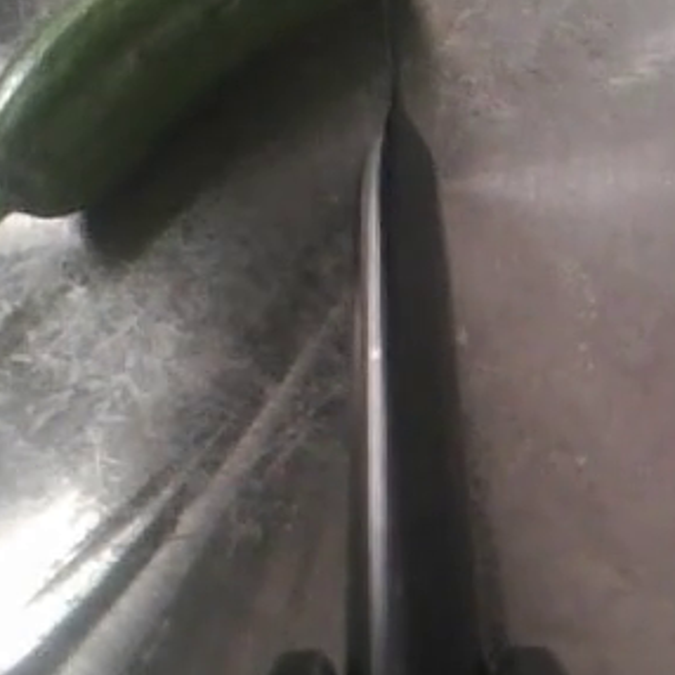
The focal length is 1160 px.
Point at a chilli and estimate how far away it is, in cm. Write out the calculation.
Pixel: (149, 64)
Edge pixels: (52, 19), (150, 155)
Span in the image = sqrt((150 - 52)**2 + (155 - 19)**2) = 168 px
Physical span ~ 2.5 cm
Depth = focal length * physical span / span in the image = 1160 * 2.5 / 168 = 17.3 cm
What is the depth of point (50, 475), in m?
0.184
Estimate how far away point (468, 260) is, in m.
0.190
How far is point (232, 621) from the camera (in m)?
0.173
